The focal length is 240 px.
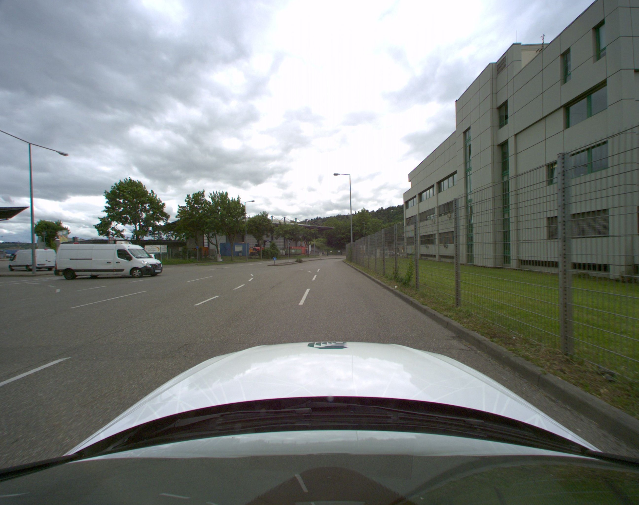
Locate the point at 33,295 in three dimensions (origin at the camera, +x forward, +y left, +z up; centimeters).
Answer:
(939, 1141, -174)

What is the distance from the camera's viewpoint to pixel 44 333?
4686 millimetres

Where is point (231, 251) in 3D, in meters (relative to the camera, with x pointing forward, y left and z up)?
(52.82, 20.52, -0.05)

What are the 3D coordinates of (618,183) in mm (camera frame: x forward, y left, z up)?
(13518, -16658, 3757)

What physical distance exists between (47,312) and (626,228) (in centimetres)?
2544

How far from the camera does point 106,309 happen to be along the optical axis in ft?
21.9

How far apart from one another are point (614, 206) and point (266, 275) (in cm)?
2105

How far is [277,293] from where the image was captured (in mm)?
8725

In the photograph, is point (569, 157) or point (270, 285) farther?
point (270, 285)

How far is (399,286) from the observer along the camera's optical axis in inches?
357

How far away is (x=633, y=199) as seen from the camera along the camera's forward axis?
43.6 ft

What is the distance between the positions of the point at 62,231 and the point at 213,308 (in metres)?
91.0

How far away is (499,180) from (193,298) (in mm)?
8628

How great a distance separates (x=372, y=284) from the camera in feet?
35.2

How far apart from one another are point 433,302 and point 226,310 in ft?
17.8

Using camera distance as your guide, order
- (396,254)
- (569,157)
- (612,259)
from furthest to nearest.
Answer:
1. (612,259)
2. (396,254)
3. (569,157)

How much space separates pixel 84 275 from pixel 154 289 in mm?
11103

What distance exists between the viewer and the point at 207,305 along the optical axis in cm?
699

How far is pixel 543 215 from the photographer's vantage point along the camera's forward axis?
18501 millimetres

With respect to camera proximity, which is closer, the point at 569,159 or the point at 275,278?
the point at 569,159

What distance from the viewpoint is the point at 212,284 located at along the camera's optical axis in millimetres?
11662

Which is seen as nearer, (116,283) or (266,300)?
(266,300)

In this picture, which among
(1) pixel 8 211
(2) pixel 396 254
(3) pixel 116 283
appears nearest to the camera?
(2) pixel 396 254
